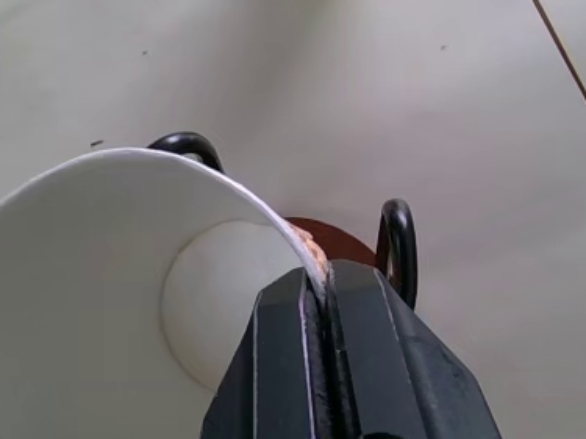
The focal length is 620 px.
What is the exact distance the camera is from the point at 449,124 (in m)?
0.297

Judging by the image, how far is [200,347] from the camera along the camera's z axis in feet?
0.491

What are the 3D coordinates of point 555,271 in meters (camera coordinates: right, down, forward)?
(0.111, 0.022, 0.264)

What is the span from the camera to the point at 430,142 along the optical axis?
294 mm

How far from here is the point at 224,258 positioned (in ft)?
0.468

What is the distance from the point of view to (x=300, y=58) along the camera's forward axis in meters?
0.321

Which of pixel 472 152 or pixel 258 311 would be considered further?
pixel 472 152

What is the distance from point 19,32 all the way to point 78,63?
4.7 cm

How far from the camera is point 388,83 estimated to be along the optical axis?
310 millimetres

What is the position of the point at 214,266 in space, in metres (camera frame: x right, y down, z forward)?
(-0.018, 0.011, 0.144)

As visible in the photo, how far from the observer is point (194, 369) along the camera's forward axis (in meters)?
0.153

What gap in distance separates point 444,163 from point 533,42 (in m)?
0.079

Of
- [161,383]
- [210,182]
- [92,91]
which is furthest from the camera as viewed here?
[92,91]

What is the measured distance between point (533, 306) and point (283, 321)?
0.694ft

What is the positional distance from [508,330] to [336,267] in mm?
192

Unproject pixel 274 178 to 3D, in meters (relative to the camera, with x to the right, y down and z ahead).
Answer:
(-0.009, -0.019, 0.295)

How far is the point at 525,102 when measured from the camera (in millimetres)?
297

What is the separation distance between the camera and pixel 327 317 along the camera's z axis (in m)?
0.080

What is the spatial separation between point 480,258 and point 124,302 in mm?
177

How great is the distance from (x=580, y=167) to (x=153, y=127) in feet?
0.669

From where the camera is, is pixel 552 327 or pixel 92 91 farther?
pixel 92 91

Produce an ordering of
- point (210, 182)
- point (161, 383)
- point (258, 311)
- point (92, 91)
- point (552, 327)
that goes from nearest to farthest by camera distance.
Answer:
point (258, 311), point (210, 182), point (161, 383), point (552, 327), point (92, 91)

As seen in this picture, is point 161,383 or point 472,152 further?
point 472,152
